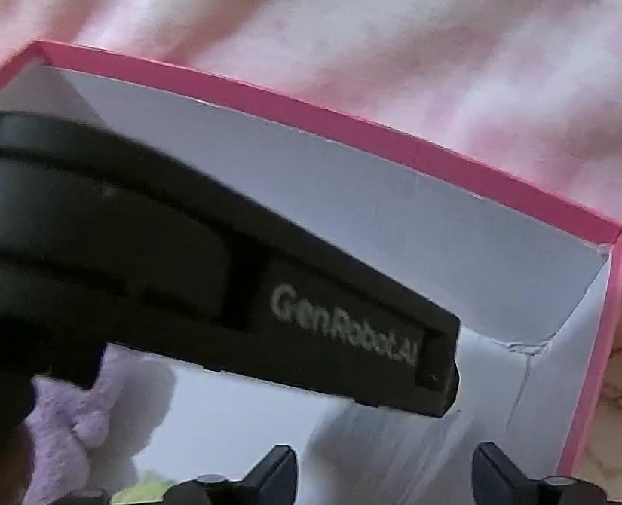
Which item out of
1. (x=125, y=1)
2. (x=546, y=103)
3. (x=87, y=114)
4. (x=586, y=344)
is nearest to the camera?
(x=586, y=344)

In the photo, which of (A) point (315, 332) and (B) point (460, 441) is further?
(B) point (460, 441)

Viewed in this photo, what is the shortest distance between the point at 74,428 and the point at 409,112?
191mm

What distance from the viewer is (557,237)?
181 millimetres

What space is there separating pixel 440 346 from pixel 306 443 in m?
0.163

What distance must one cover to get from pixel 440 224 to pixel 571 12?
9.3cm

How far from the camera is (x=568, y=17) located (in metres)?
0.166

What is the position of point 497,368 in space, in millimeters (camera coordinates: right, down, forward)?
(86, 53, 245)

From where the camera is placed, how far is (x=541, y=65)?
7.02 inches

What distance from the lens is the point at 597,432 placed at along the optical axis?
0.226 metres

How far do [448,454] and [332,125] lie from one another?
0.475ft

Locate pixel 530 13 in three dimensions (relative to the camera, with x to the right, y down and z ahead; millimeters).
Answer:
(72, -86, 173)

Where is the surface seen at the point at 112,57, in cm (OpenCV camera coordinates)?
(-8.9, -8.8, 23.1)

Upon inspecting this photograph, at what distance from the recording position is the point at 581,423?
13.1 cm

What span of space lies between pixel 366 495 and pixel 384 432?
29 mm

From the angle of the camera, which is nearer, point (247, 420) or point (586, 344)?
point (586, 344)

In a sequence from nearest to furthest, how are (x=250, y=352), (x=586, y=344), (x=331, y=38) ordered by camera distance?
1. (x=250, y=352)
2. (x=586, y=344)
3. (x=331, y=38)

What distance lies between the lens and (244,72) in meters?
0.238

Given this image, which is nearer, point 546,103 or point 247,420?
point 546,103

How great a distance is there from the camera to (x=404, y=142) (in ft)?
0.613

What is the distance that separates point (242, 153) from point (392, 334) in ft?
0.570

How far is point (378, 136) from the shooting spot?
0.192m

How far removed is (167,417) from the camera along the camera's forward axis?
245 millimetres
